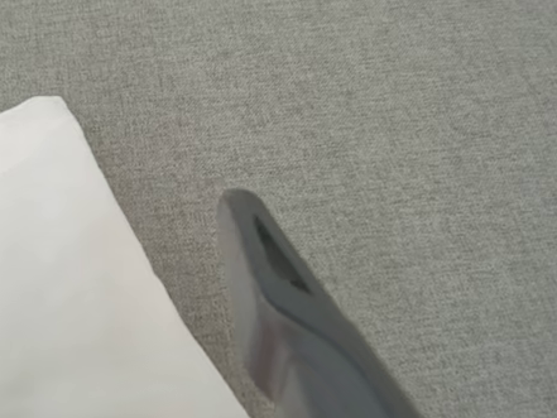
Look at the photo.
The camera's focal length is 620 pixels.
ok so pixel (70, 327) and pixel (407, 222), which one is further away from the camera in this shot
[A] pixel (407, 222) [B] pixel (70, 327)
[A] pixel (407, 222)
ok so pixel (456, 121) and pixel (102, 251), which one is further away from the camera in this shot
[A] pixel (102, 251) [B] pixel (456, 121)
[B] pixel (456, 121)
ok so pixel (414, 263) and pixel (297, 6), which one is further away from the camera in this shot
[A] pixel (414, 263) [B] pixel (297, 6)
[B] pixel (297, 6)
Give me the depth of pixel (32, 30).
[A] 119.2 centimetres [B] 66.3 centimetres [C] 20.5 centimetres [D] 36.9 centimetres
[C] 20.5 centimetres
